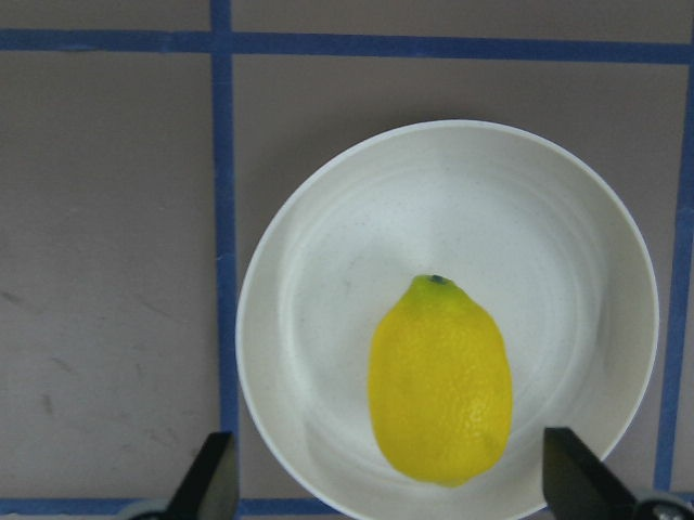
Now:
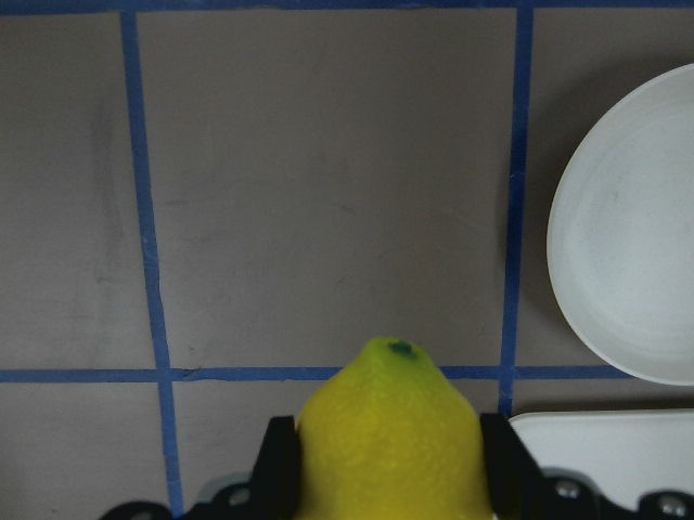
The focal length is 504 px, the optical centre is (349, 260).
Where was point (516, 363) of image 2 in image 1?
[243, 496]
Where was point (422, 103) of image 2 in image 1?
[98, 165]
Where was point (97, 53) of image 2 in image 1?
out of view
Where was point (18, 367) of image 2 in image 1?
out of view
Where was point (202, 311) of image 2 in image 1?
out of view
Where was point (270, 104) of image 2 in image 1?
out of view
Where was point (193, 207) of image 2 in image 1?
out of view
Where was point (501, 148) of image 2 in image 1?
[203, 224]
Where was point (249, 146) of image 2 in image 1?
out of view
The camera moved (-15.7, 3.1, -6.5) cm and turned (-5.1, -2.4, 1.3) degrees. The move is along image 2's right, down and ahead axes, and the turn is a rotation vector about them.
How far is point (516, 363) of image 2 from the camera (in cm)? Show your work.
Same point in image 1: (243, 496)
Lens distortion: small
Without the rotation = (243, 496) rotated by (5.1, 2.4, -1.3) degrees = (273, 444)
Parallax in x = 273 - 516 = -243 px
Pixels from centre = 273 - 349 = -76 px
Depth = (focal length * move right - pixels from centre * move ahead) / parallax = (504 * (-15.7) - (-76) * (-6.5)) / (-243) = (-7912.8 - 494) / (-243) = -8406.8 / (-243) = 34.6 cm
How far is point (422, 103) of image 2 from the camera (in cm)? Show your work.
Same point in image 1: (98, 165)
Lens distortion: small
Without the rotation = (98, 165) rotated by (5.1, 2.4, -1.3) degrees = (116, 126)
Parallax in x = 116 - 422 = -306 px
Pixels from centre = 116 - 349 = -233 px
Depth = (focal length * move right - pixels from centre * move ahead) / parallax = (504 * (-15.7) - (-233) * (-6.5)) / (-306) = (-7912.8 - 1514.5) / (-306) = -9427.3 / (-306) = 30.8 cm
